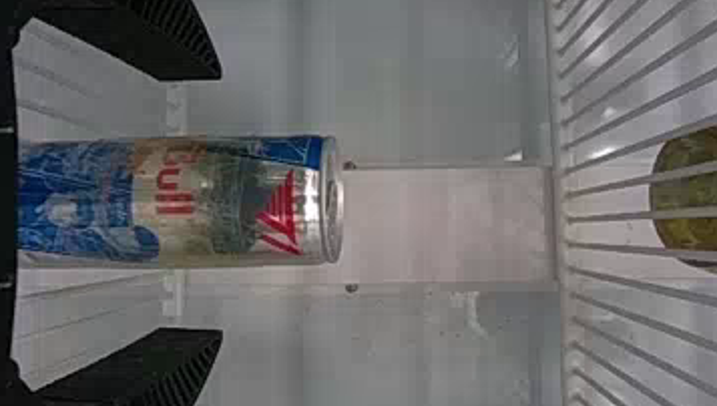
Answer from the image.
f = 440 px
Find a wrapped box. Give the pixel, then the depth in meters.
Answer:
I don't see a wrapped box.
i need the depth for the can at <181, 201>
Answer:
0.158 m
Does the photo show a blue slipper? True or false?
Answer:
false
